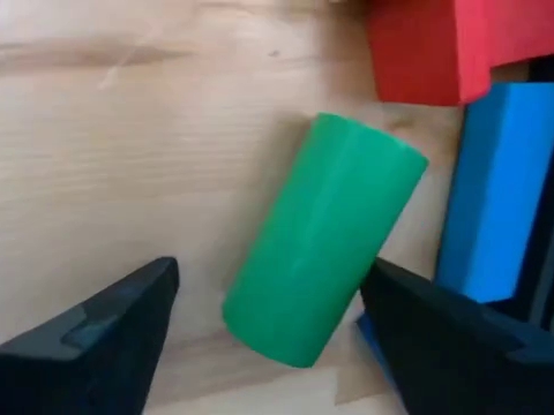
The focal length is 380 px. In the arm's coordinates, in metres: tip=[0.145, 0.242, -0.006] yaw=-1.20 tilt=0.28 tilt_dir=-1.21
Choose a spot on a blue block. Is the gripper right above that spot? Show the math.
Blue block: at (495, 183)
Spot straight below the gripper: (271, 269)
Offset right in the picture ≈ 0.063 m
Offset up in the picture ≈ 0.025 m
Picture right, in the arm's axes = (cos(yaw), sin(yaw)) = (cos(-1.20), sin(-1.20)) = (0.362, -0.932)
Picture up, in the arm's axes = (-sin(yaw), cos(yaw)) = (0.932, 0.362)
Move = offset right · picture right + offset up · picture up = 0.063 · (0.362, -0.932) + 0.025 · (0.932, 0.362) = (0.046, -0.050) m
New position = tip + move = (0.145, 0.242) + (0.046, -0.050) = (0.191, 0.192) m
Distance to move = √(0.046² + (-0.050)²) = 0.068 m
Lined up (within 0.02 m)? 0.068 ≥ 0.02, so no
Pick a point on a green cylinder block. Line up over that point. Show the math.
Green cylinder block: at (323, 241)
Spot straight below the gripper: (271, 269)
Offset right in the picture ≈ 0.003 m
Offset up in the picture ≈ 0.019 m
Picture right, in the arm's axes = (cos(yaw), sin(yaw)) = (cos(-1.20), sin(-1.20)) = (0.362, -0.932)
Picture up, in the arm's axes = (-sin(yaw), cos(yaw)) = (0.932, 0.362)
Move = offset right · picture right + offset up · picture up = 0.003 · (0.362, -0.932) + 0.019 · (0.932, 0.362) = (0.019, 0.004) m
New position = tip + move = (0.145, 0.242) + (0.019, 0.004) = (0.164, 0.246) m
Distance to move = √(0.019² + 0.004²) = 0.019 m
Lined up before moving (within 0.02 m)? 0.019 < 0.02, so yes
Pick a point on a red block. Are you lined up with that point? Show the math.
Red block: at (439, 46)
Spot straight below the gripper: (271, 269)
Offset right in the picture ≈ 0.030 m
Offset up in the picture ≈ 0.060 m
Picture right, in the arm's axes = (cos(yaw), sin(yaw)) = (cos(-1.20), sin(-1.20)) = (0.362, -0.932)
Picture up, in the arm's axes = (-sin(yaw), cos(yaw)) = (0.932, 0.362)
Move = offset right · picture right + offset up · picture up = 0.030 · (0.362, -0.932) + 0.060 · (0.932, 0.362) = (0.067, -0.006) m
New position = tip + move = (0.145, 0.242) + (0.067, -0.006) = (0.212, 0.236) m
Distance to move = √(0.067² + (-0.006)²) = 0.067 m
Lined up (within 0.02 m)? 0.067 ≥ 0.02, so no
